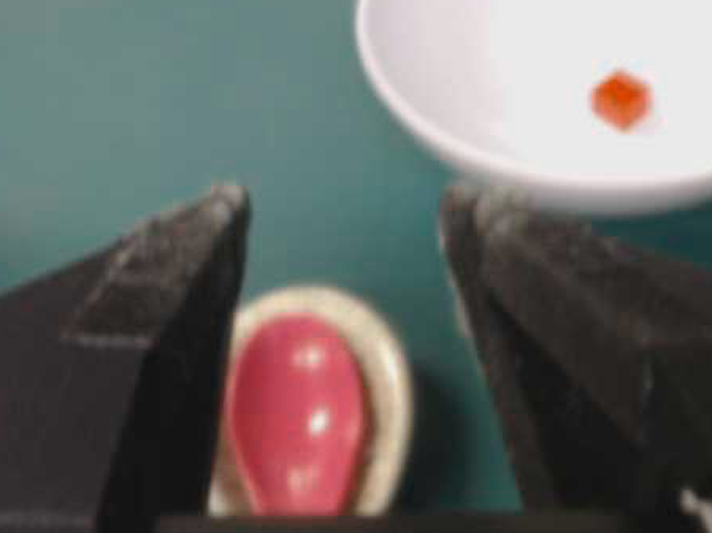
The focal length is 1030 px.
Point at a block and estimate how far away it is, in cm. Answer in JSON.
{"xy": [622, 99], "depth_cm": 36.2}
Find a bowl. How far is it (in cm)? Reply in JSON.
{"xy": [478, 18], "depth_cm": 39.5}
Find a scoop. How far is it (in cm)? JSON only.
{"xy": [297, 414], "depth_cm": 29.4}
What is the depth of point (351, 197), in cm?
38.2
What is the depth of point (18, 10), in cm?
49.5
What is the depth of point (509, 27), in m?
0.397
